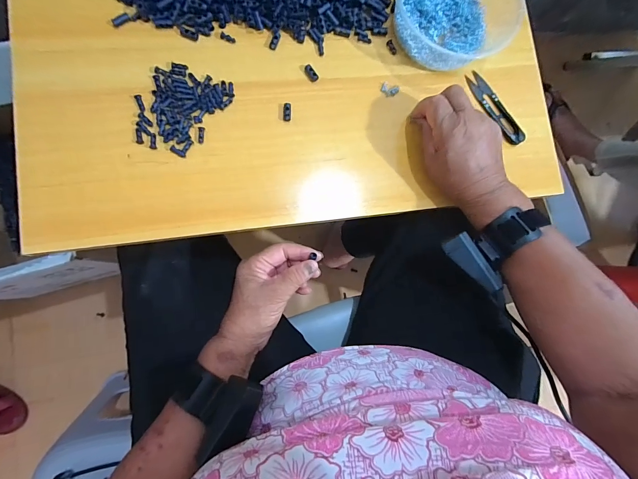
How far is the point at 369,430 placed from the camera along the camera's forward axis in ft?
0.699

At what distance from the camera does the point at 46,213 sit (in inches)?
12.66

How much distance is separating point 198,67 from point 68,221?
0.680ft

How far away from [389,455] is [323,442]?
0.041m

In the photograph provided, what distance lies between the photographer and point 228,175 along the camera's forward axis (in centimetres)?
35.3

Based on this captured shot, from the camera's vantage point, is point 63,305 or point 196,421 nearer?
point 196,421

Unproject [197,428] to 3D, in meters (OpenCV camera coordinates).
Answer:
(-0.106, 0.165, 0.286)

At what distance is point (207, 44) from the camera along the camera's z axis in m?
0.362

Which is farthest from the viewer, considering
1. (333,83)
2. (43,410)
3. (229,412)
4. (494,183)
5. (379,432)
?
(43,410)

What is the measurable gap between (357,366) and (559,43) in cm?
123.0

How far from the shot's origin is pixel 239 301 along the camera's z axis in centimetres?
33.3

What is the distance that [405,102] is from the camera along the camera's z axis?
38.7 centimetres

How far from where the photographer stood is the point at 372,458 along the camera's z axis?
0.203m

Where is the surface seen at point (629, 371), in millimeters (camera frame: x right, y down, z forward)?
(239, 102, 253)

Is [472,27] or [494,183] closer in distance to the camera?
[494,183]

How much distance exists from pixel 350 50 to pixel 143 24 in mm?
229

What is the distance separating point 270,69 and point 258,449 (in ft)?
1.198

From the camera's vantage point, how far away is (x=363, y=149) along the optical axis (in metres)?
0.375

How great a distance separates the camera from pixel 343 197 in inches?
14.81

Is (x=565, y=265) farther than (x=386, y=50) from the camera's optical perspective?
No

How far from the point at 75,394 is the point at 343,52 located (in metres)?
0.925

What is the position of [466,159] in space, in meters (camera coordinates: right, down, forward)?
(0.146, -0.079, 0.325)

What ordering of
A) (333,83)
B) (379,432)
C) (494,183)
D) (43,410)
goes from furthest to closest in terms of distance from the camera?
1. (43,410)
2. (333,83)
3. (494,183)
4. (379,432)
